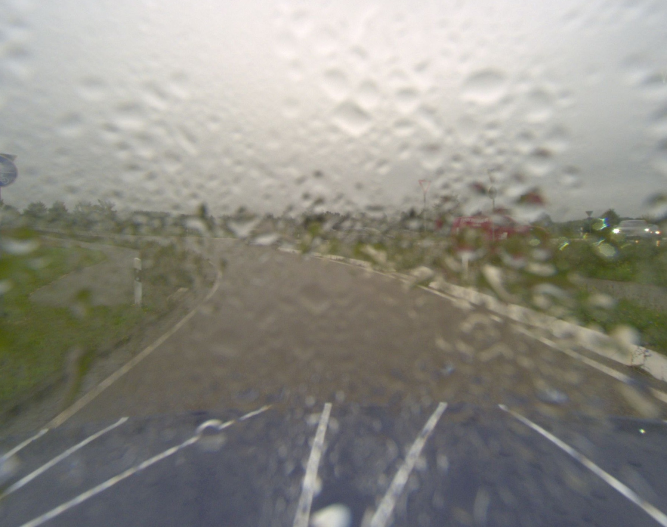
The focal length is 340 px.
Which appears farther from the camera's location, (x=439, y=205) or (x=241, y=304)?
(x=439, y=205)

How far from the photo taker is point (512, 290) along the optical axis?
22.1 feet

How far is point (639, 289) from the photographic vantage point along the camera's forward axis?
757 cm

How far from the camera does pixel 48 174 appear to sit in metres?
6.47

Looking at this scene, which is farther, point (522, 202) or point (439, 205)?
point (439, 205)

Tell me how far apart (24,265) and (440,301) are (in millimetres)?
17211

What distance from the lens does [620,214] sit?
63.8 metres

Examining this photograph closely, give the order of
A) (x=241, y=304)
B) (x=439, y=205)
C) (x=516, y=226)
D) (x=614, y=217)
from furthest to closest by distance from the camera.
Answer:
1. (x=614, y=217)
2. (x=439, y=205)
3. (x=516, y=226)
4. (x=241, y=304)

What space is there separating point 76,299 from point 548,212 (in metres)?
89.6

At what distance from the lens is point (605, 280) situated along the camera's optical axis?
8261 mm

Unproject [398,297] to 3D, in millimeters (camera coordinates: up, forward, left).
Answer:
(-762, 8025, -1512)

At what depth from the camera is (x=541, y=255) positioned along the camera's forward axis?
11.9m

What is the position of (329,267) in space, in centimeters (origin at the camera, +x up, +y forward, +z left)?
(-14, 1420, 18)

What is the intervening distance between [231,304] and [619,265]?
1012cm

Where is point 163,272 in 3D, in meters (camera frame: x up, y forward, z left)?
(-0.26, 10.37, 5.20)

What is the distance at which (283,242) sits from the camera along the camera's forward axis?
29.4m

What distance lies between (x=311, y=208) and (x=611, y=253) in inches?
1422

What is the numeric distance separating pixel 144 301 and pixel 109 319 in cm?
67

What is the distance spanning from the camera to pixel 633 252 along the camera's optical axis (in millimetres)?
10485

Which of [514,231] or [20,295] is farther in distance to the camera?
[514,231]

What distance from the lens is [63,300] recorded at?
336 inches

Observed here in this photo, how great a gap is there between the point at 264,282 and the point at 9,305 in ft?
20.3

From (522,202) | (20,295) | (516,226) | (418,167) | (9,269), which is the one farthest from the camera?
(522,202)
